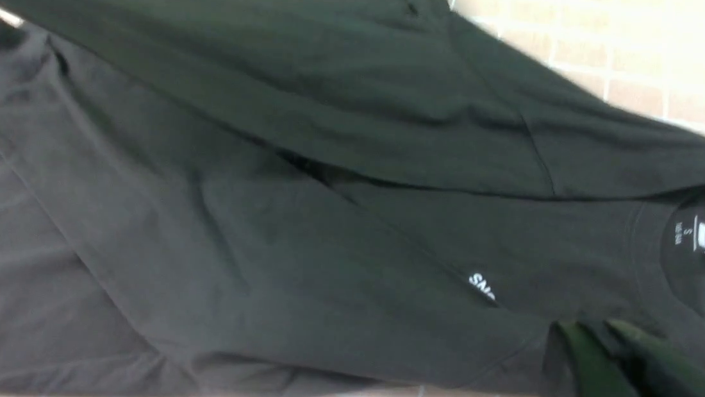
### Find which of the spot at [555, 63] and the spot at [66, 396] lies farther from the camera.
The spot at [555, 63].

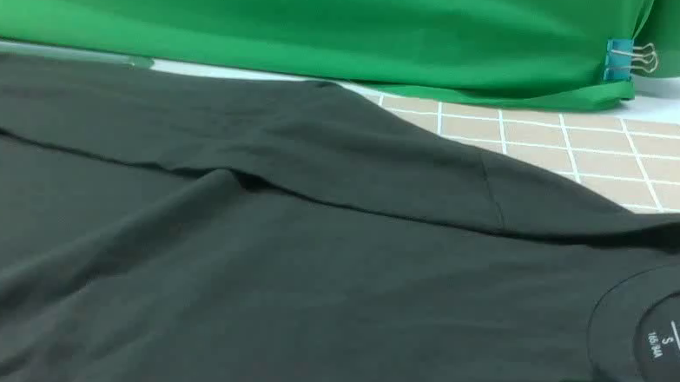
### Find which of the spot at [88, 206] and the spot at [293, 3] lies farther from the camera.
The spot at [293, 3].

